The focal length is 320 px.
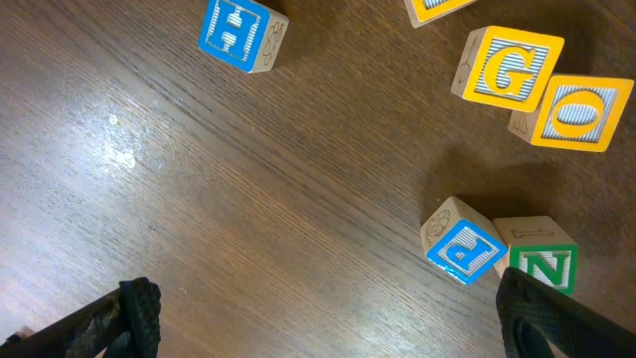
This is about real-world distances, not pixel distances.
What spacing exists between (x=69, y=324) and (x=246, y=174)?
14.9cm

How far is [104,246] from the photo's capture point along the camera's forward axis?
26.2 centimetres

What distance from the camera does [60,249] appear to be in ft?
0.899

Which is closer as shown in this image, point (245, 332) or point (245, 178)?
point (245, 178)

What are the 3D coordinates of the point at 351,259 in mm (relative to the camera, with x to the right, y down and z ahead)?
(22, 54, 219)

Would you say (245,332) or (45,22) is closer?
(45,22)

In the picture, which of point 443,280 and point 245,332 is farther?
point 245,332

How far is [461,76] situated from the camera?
0.154m

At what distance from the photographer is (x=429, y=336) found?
228 millimetres

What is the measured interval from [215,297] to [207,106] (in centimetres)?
15.1

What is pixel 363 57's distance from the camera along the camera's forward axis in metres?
0.175

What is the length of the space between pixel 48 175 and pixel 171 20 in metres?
0.164

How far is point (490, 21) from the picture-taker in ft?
0.516

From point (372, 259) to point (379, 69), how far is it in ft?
0.394

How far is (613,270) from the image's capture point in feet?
0.610

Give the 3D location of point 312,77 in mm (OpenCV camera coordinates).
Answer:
(-3, -58, 184)

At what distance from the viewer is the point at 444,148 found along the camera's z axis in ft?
0.599

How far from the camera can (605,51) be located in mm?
152

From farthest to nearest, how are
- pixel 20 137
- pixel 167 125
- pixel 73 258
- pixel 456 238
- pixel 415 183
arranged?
1. pixel 73 258
2. pixel 20 137
3. pixel 167 125
4. pixel 415 183
5. pixel 456 238

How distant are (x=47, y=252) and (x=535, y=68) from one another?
0.374 metres

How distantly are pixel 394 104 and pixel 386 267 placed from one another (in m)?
0.106

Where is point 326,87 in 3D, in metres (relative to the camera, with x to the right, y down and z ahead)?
(0.005, -0.053, 0.184)

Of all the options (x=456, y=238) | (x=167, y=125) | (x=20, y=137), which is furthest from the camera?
(x=20, y=137)
